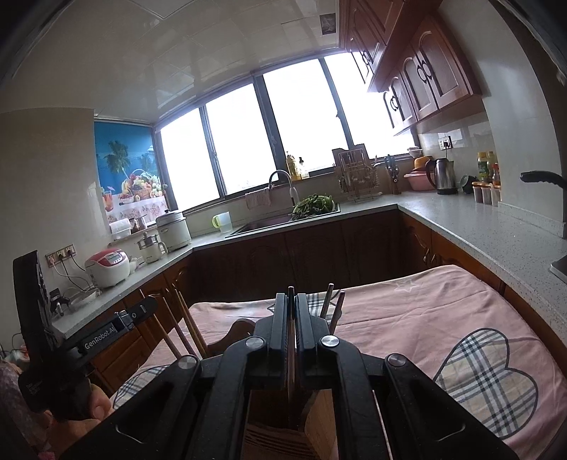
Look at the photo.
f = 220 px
Say which is nearer to the lens: point (x=341, y=106) or point (x=389, y=341).
Answer: point (x=389, y=341)
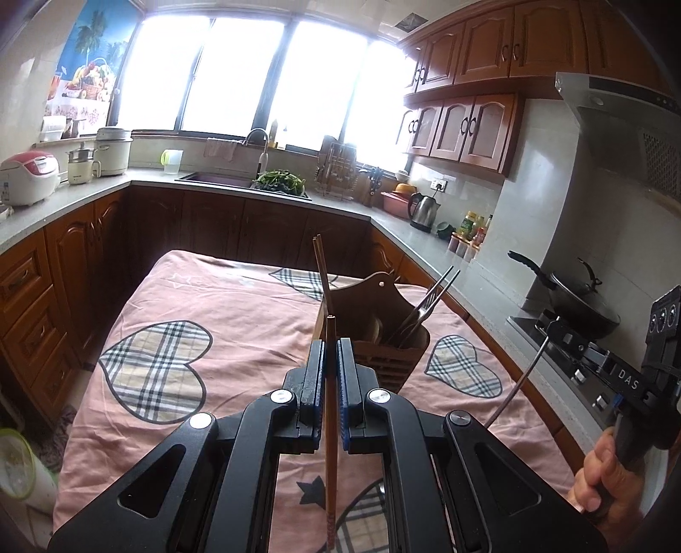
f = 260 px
Say which is nearer to the lens: point (x=128, y=209) or point (x=365, y=458).
Answer: point (x=365, y=458)
